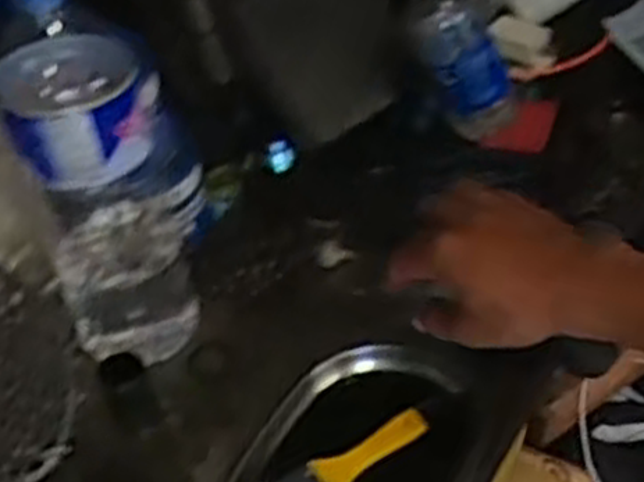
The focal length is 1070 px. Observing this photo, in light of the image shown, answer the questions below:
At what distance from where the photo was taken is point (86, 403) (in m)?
0.789

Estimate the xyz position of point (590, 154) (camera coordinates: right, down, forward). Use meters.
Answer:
(0.243, -0.079, 0.954)

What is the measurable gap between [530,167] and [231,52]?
27.4cm

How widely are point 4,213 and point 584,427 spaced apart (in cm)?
70.3

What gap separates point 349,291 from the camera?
2.967ft

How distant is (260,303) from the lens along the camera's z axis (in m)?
0.911

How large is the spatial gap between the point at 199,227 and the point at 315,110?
143mm

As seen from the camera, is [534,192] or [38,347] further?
[534,192]

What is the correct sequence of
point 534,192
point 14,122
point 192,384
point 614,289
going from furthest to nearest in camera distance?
point 534,192 → point 192,384 → point 14,122 → point 614,289

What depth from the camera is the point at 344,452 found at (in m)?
0.752

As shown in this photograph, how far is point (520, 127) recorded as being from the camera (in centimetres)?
92.4

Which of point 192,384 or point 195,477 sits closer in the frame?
point 195,477

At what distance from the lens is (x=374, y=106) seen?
966mm

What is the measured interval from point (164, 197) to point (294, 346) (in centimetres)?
15.8

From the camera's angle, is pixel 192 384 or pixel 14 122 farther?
pixel 192 384

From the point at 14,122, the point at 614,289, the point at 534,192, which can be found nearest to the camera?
the point at 614,289

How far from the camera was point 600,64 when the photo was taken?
0.997 m

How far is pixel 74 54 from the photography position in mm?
742

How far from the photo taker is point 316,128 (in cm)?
96.3

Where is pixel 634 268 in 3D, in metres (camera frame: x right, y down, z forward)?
(0.170, 0.015, 0.567)

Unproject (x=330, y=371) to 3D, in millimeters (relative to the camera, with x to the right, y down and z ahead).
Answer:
(7, 96, 794)

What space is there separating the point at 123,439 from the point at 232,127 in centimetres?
32.1

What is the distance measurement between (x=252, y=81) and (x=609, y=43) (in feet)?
1.160
